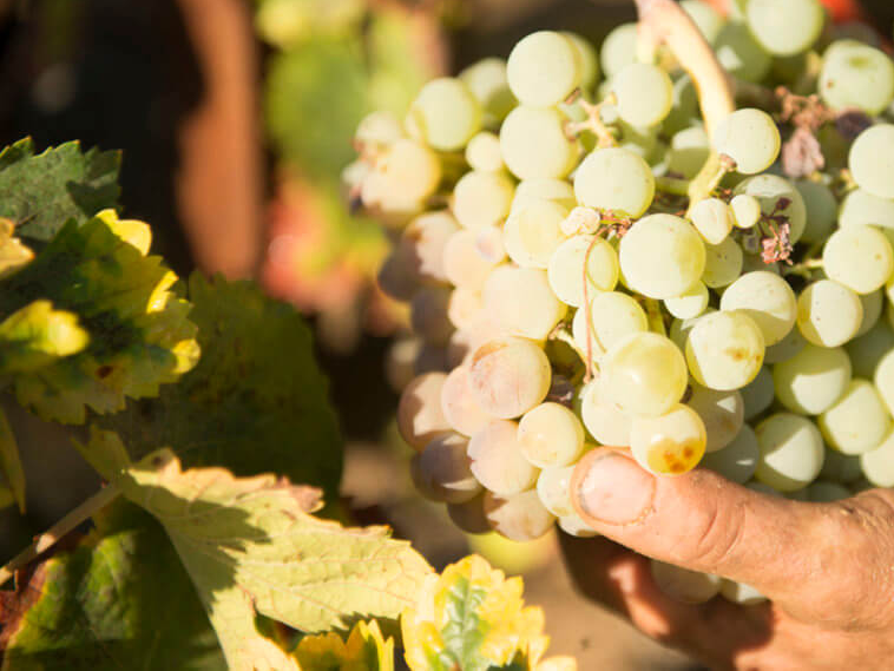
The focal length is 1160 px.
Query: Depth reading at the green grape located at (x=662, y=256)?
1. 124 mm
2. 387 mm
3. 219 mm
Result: 3
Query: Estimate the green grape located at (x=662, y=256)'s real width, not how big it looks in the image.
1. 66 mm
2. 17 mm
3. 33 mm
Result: 2
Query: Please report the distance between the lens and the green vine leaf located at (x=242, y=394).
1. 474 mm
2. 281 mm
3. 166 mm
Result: 2
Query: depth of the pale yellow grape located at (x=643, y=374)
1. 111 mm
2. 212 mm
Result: 2
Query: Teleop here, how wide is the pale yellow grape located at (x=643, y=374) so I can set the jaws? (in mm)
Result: 17 mm
